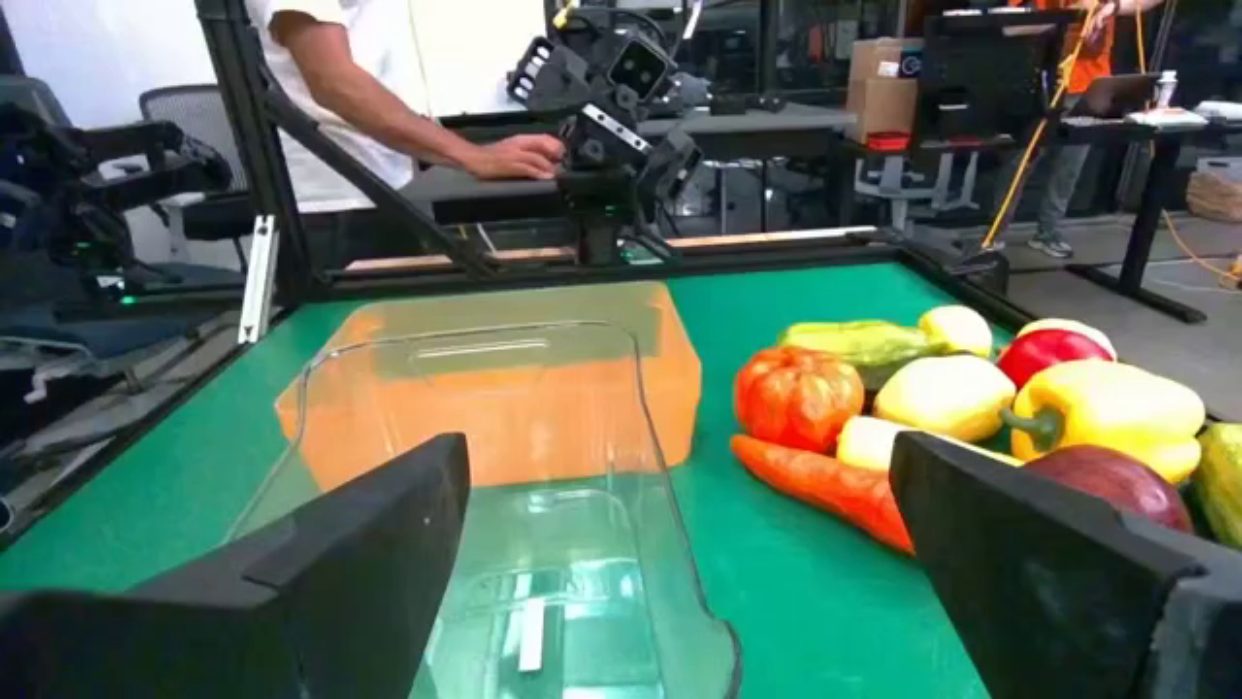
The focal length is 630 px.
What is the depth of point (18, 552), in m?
0.364
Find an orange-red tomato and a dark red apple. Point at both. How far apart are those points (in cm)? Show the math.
Orange-red tomato: pixel (796, 387), depth ≈ 38.1 cm
Dark red apple: pixel (1093, 468), depth ≈ 28.4 cm
Difference in the image plane ≈ 11.5 cm
Depth difference = 38.1 - 28.4 = 9.7 cm
Straight-line distance = √(difference in the image plane² + depth difference²) = √(11.5² + 9.7²) = 15.0 cm
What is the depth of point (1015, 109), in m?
2.290
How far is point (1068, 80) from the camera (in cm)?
232.6
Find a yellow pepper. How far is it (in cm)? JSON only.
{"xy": [1093, 400], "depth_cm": 32.6}
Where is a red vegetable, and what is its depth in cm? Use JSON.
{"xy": [1045, 348], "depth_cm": 40.8}
